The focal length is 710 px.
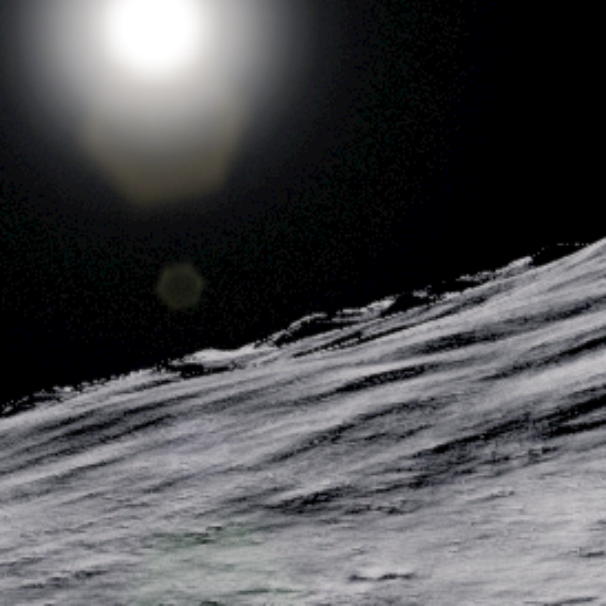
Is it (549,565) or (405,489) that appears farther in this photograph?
(405,489)

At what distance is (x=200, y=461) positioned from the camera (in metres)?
54.2

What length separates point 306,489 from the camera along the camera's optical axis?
37857 mm

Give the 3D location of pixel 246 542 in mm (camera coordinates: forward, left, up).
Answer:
(30583, 2641, -10790)

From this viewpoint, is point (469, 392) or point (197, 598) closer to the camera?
point (197, 598)

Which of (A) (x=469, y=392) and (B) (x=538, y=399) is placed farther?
(A) (x=469, y=392)

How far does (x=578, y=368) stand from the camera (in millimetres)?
52240

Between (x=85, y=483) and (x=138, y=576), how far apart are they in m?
31.6

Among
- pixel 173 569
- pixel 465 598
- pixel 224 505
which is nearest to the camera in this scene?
pixel 465 598

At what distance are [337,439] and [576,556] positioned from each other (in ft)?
91.3

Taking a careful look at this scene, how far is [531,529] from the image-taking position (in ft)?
83.2

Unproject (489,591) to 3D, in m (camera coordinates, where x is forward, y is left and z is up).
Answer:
(21.09, -5.24, -8.52)

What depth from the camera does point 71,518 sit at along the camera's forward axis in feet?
142

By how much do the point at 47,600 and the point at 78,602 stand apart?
192 cm

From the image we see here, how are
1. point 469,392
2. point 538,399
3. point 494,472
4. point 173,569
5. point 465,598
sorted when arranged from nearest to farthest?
point 465,598 < point 173,569 < point 494,472 < point 538,399 < point 469,392

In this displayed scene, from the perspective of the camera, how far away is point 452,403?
171 feet

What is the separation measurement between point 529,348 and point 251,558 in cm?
4642

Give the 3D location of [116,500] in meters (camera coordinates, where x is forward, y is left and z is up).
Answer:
(46.06, 12.93, -13.77)

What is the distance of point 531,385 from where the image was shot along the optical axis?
5031 cm

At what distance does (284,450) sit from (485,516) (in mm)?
23540

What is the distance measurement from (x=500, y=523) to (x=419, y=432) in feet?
62.8

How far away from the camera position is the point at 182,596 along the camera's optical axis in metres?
25.7

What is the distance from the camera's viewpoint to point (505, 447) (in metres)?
37.3
